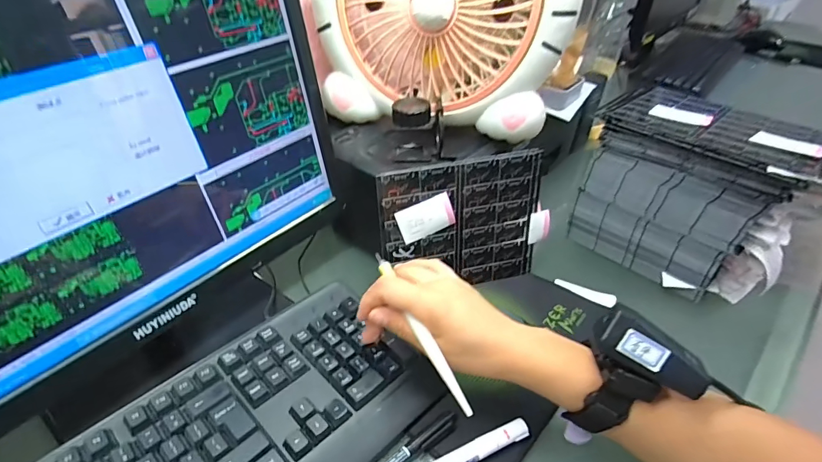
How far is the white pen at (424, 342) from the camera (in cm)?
31.6
